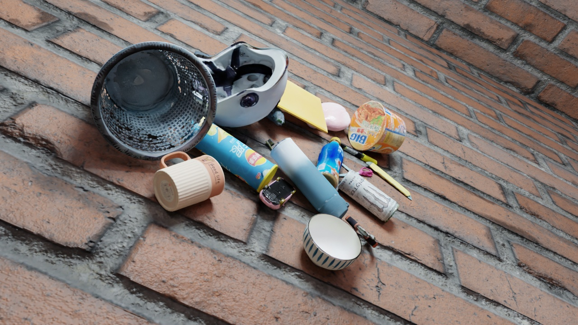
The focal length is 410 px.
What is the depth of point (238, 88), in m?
1.11
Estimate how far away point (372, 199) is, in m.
0.99
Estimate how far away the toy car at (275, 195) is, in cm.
89.5
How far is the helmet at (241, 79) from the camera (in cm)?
101.1
